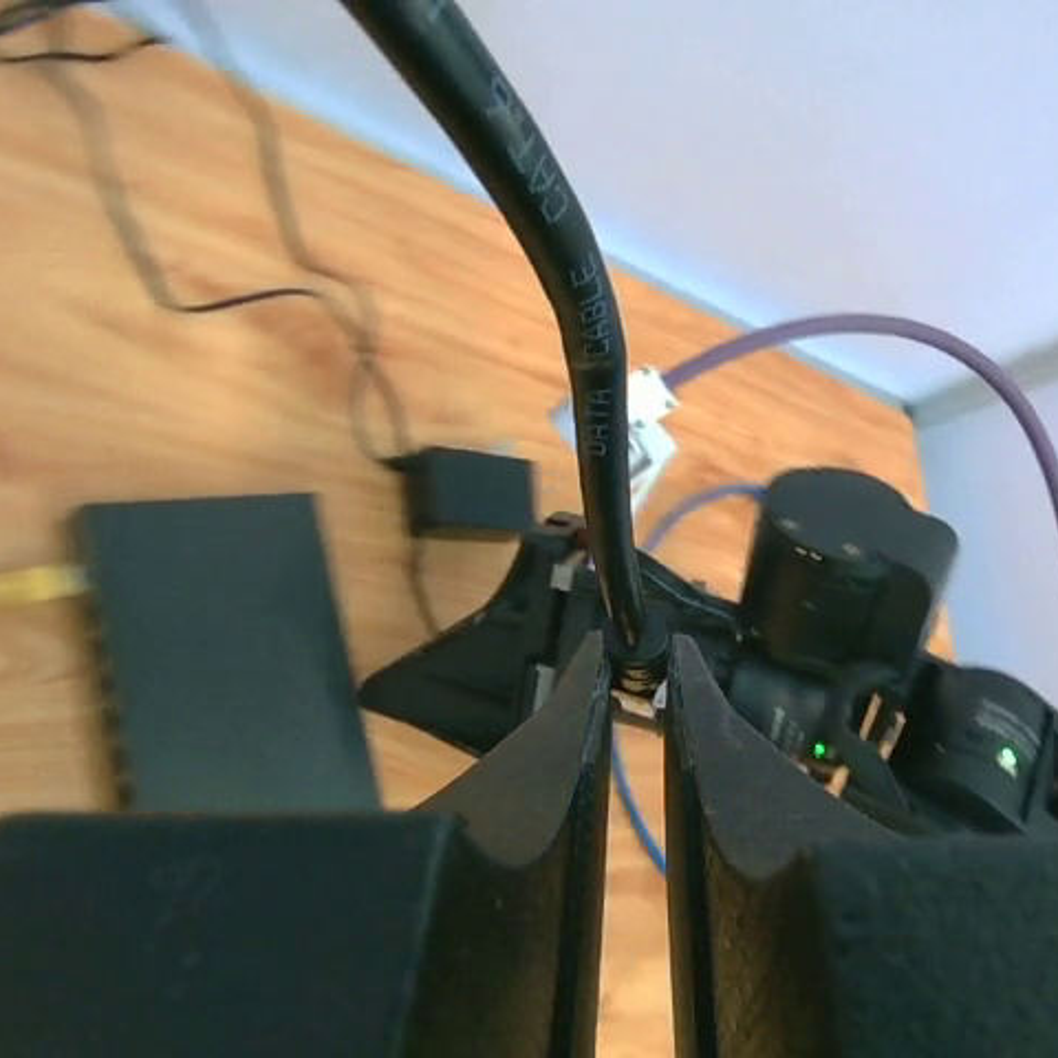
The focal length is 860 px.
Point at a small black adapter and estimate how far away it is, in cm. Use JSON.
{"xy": [466, 488], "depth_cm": 46.8}
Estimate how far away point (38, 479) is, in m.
0.351
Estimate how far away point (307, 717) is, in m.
0.379
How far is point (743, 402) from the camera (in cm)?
74.0
